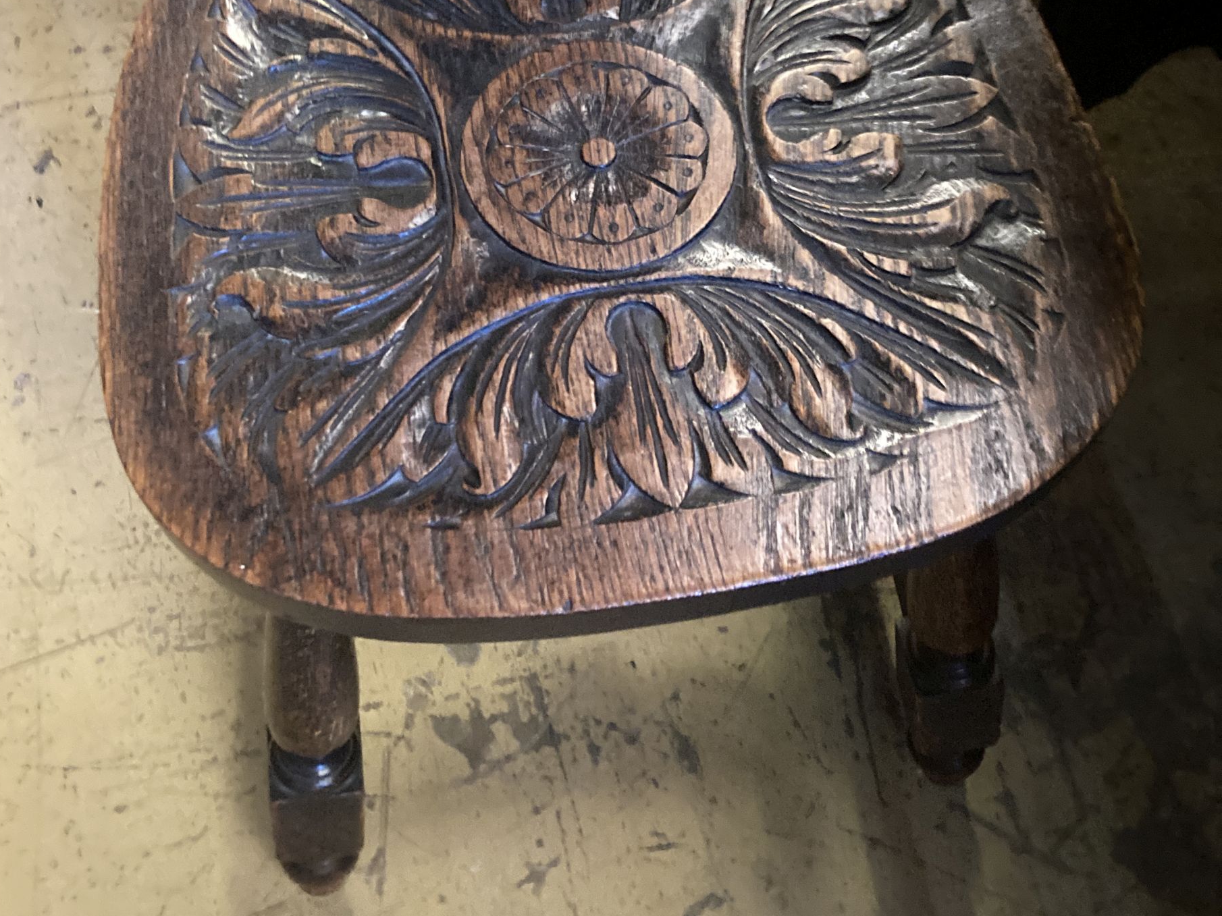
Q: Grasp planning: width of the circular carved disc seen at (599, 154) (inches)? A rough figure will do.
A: 3 in.
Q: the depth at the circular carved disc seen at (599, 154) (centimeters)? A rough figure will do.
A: 61 cm.
